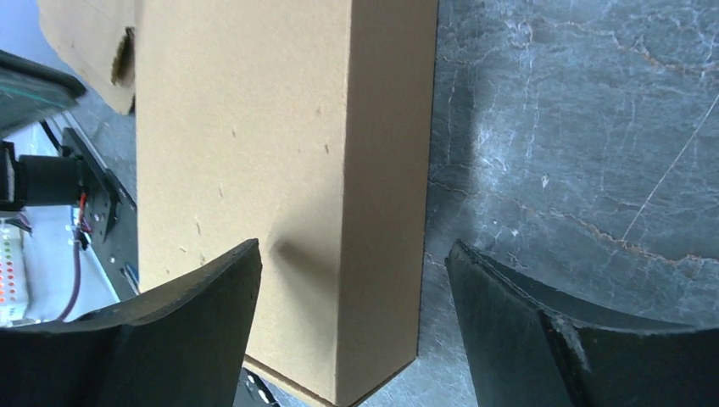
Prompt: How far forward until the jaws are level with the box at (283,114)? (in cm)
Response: That'd be 4.0 cm.

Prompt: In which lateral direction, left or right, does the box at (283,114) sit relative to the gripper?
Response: Left, that's it.

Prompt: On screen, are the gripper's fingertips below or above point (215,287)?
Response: In the image, the gripper's fingertips are above point (215,287).

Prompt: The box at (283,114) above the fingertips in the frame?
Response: Yes.

